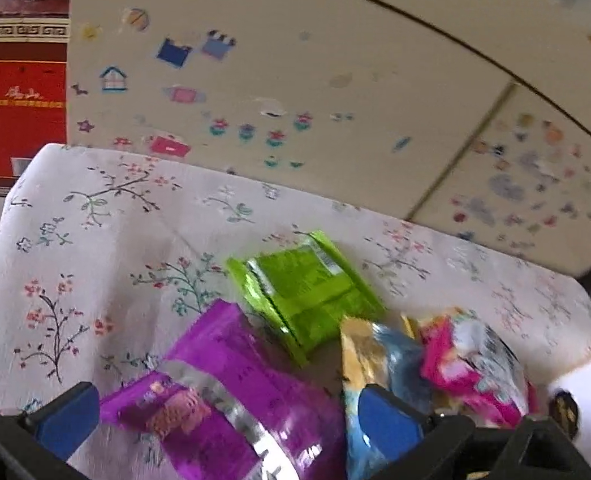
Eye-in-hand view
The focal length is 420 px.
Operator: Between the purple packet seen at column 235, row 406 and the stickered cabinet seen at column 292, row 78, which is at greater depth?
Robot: Farther: the stickered cabinet
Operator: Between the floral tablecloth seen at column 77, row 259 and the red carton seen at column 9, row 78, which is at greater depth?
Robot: Farther: the red carton
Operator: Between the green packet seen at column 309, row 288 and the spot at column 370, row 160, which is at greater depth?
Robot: Farther: the spot at column 370, row 160
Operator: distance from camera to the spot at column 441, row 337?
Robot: It's roughly 22.4 cm from the lens.
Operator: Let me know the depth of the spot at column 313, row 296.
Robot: I'd estimate 23.4 cm.
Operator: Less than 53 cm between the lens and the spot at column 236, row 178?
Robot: Yes
